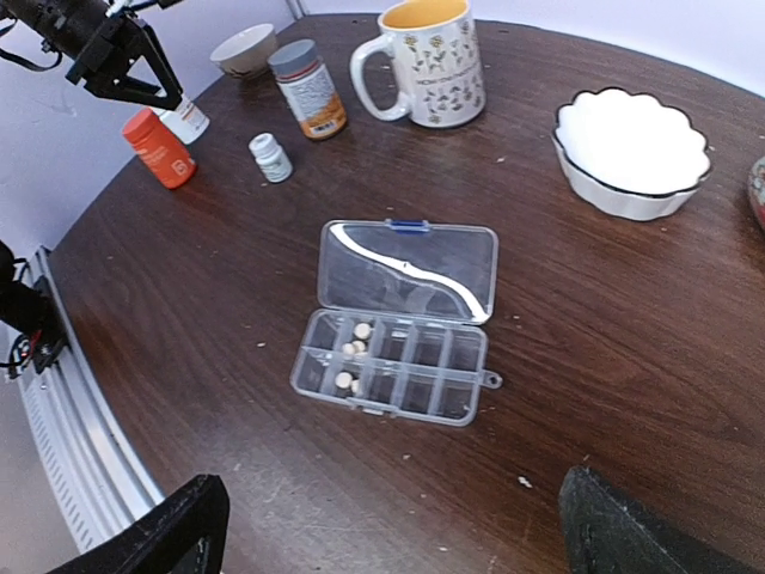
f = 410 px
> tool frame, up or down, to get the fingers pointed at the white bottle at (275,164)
up
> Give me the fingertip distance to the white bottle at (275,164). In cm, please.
approx. 37.6 centimetres
